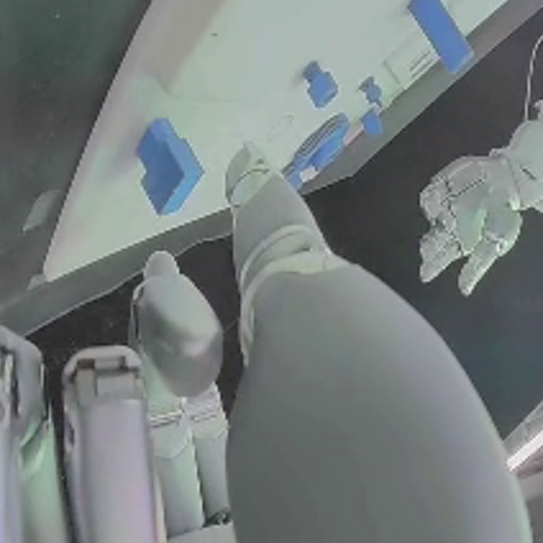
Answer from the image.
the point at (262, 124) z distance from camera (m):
0.203
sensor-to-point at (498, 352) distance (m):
1.211
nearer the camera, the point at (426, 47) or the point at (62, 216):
point at (62, 216)
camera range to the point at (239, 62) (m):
0.111
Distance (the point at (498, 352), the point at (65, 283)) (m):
1.480
